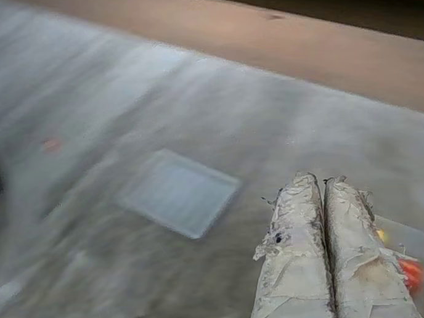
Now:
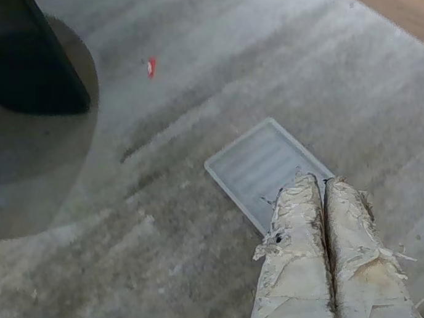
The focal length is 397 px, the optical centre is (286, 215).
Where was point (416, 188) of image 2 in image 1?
[285, 163]
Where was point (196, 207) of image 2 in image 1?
[119, 231]
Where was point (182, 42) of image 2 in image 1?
[71, 119]
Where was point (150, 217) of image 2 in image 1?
[81, 252]
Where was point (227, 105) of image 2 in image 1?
[124, 152]
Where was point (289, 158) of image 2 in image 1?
[184, 173]
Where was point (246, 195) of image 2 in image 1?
[159, 210]
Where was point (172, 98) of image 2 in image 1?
[75, 161]
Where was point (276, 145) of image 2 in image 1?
[171, 167]
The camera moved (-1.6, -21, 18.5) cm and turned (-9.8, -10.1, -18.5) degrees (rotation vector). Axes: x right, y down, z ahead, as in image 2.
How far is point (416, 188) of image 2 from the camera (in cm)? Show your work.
In image 1: (285, 163)
Lens distortion: small
Without the rotation = (285, 163) rotated by (9.8, 10.1, 18.5) degrees = (385, 105)
Disparity in y = 105 - 188 = -83 px
Pixels from centre = 105 - 215 = -110 px
Depth = (focal length × move down - pixels from centre × move ahead) / disparity = (397 × (-21) - (-110) × 18.5) / (-83) = (-8337 - (-2035)) / (-83) = -6302 / (-83) = 75.9 cm
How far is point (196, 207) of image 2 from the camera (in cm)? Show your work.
In image 1: (119, 231)
Lens distortion: small
Without the rotation = (119, 231) rotated by (9.8, 10.1, 18.5) degrees = (207, 124)
Disparity in y = 124 - 207 = -83 px
Pixels from centre = 124 - 215 = -91 px
Depth = (focal length × move down - pixels from centre × move ahead) / disparity = (397 × (-21) - (-91) × 18.5) / (-83) = (-8337 - (-1683.5)) / (-83) = -6653.5 / (-83) = 80.2 cm
